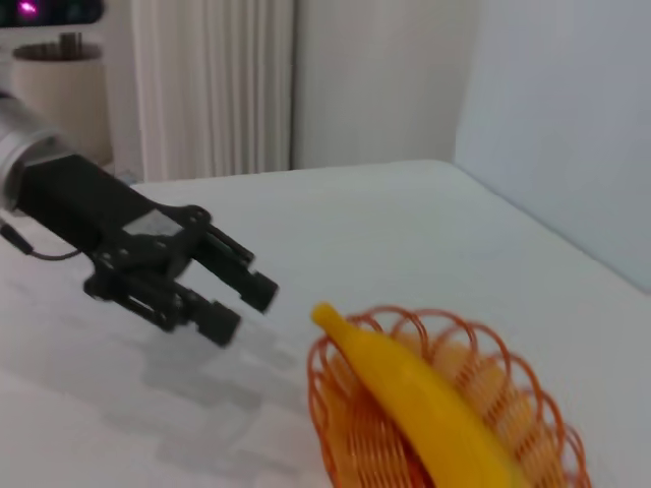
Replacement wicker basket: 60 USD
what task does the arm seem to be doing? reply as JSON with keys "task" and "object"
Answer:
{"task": "picking from or placing into a basket", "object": "banana"}
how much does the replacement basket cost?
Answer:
60 USD
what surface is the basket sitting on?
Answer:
a white tabletop
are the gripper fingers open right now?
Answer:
yes, they're open
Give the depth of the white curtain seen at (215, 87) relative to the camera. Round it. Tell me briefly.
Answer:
I'd estimate 1.4 meters.
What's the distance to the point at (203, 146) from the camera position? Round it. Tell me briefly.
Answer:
Approximately 1.5 meters.
